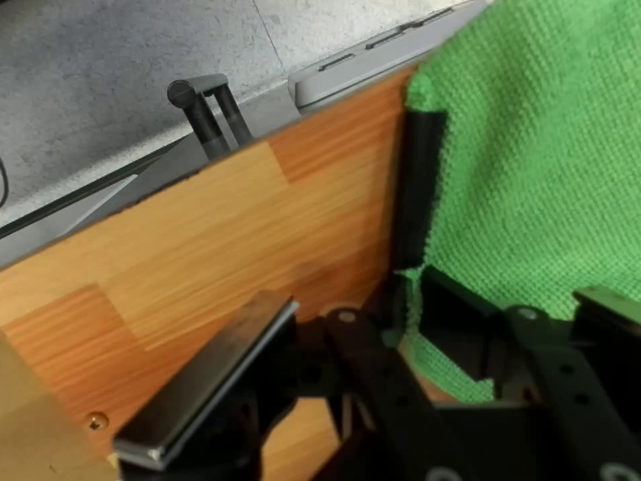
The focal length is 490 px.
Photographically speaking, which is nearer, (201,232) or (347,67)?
(201,232)

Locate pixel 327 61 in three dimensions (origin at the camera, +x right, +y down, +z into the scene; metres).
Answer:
(0.010, -0.256, 0.701)

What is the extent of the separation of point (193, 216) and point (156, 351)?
56mm

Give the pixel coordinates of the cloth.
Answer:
(606, 167)

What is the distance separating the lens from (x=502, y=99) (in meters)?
0.15

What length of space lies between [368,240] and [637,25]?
10.2cm

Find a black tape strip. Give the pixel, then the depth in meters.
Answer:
(419, 187), 0.155 meters

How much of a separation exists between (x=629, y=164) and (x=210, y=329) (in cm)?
15.3

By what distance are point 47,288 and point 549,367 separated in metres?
0.16

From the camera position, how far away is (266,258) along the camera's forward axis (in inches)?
6.95

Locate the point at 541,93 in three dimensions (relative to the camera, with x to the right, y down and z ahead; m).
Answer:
(0.064, -0.042, 0.140)

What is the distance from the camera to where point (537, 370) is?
0.311ft

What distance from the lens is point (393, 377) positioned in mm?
94

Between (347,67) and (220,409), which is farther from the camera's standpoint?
(347,67)

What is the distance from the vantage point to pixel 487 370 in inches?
4.05

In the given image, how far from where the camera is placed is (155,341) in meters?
0.18

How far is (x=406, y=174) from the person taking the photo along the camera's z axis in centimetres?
15.6

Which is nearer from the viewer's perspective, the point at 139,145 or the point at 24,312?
the point at 24,312

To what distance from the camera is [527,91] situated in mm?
141
